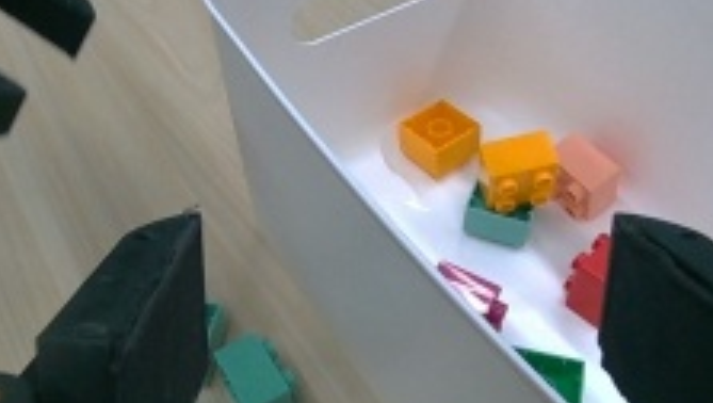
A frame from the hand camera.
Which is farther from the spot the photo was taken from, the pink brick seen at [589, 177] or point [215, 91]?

point [215, 91]

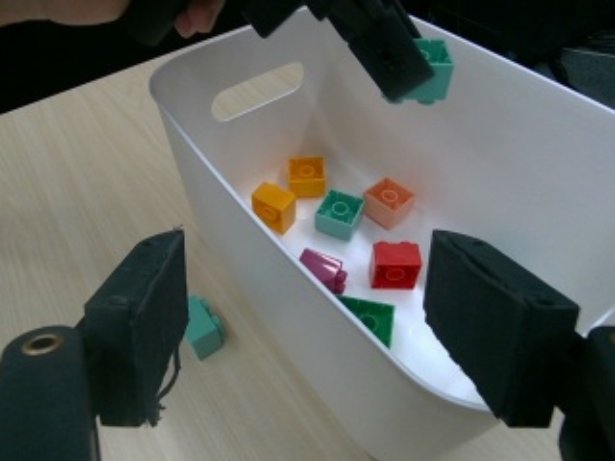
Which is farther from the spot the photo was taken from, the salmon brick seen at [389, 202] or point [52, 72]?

point [52, 72]

